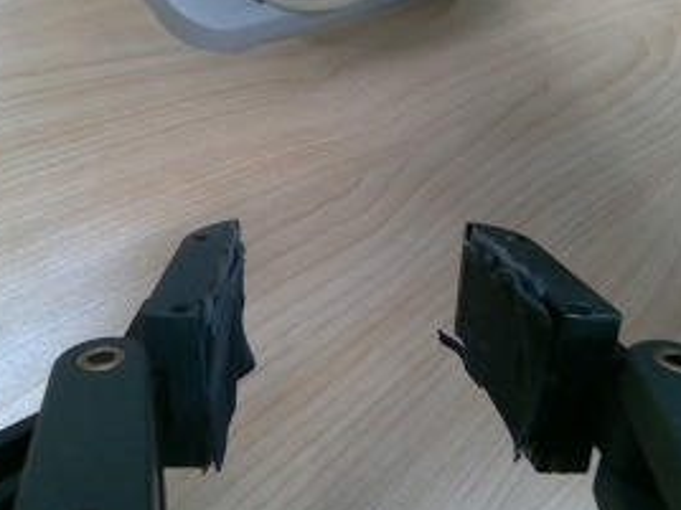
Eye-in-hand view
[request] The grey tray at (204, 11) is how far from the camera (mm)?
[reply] 214mm
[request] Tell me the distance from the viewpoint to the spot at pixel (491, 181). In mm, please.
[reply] 264mm
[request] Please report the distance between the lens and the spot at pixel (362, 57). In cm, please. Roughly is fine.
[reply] 26cm
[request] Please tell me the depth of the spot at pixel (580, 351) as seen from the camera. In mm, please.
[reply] 77mm
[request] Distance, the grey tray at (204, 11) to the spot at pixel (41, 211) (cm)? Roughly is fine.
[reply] 10cm
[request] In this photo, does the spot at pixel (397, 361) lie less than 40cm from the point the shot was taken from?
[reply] Yep
